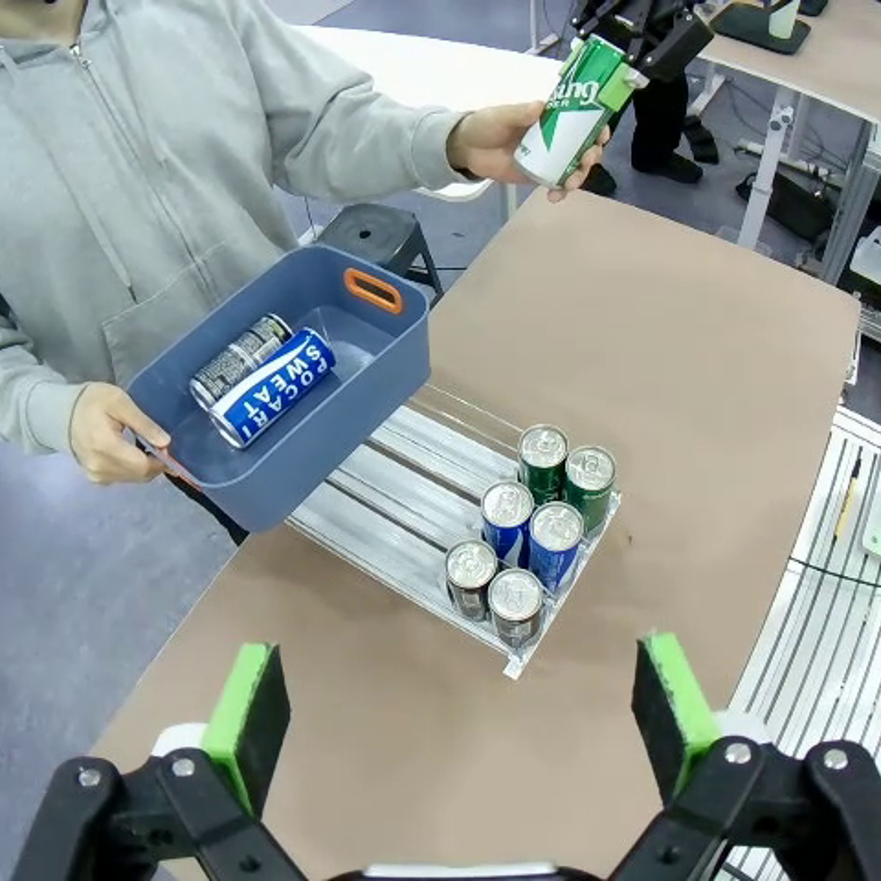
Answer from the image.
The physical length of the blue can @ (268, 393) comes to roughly 13.9 cm.
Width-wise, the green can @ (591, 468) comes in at 4.6 cm.
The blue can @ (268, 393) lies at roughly 62.9 cm from the camera.
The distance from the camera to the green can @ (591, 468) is 65.2 cm.
